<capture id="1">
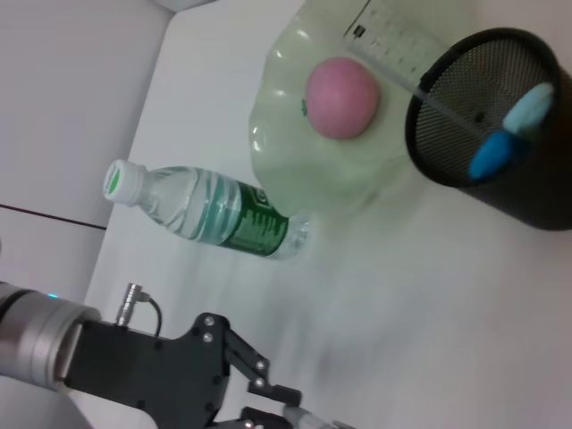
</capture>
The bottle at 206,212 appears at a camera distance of 42.3 cm.
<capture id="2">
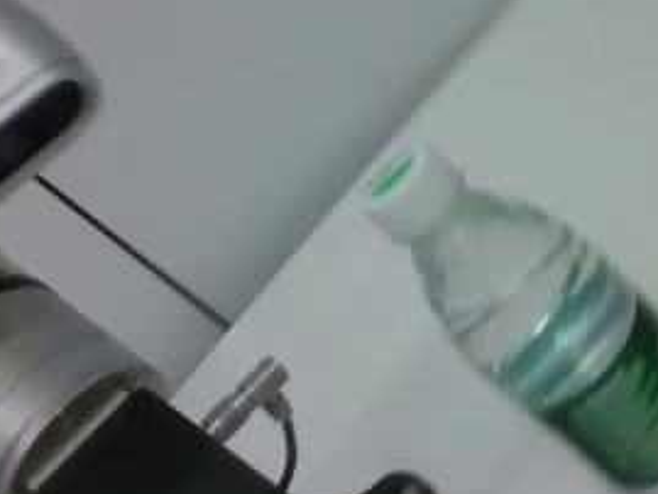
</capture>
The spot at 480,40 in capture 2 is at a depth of 94.6 cm.
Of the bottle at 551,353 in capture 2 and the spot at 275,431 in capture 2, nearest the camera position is the bottle at 551,353 in capture 2.
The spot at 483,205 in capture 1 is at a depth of 36.7 cm.
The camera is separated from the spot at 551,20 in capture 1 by 36.4 cm.
